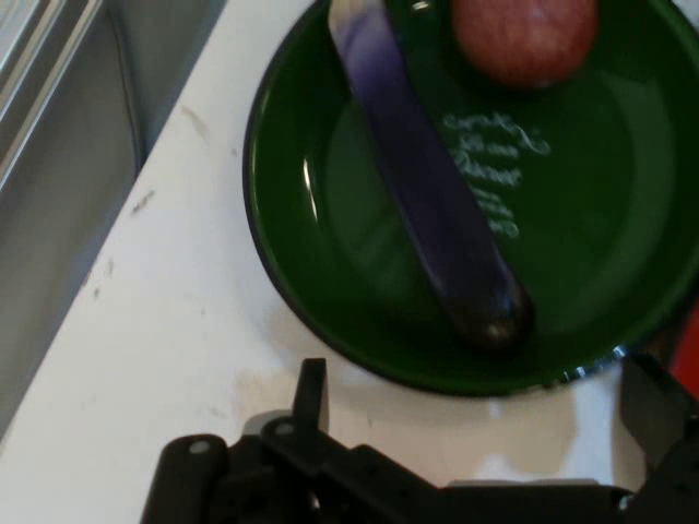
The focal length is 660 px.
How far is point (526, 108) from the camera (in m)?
0.335
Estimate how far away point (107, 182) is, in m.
0.556
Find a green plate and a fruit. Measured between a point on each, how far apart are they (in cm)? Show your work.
Green plate: at (581, 168), depth ≈ 32.5 cm
Fruit: at (528, 44), depth ≈ 28.7 cm
Difference in the image plane ≈ 6.1 cm
Depth difference = 32.5 − 28.7 = 3.8 cm
Total distance = √(difference in the image plane² + depth difference²) = √(6.1² + 3.8²) = 7.2 cm
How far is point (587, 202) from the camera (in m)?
0.321
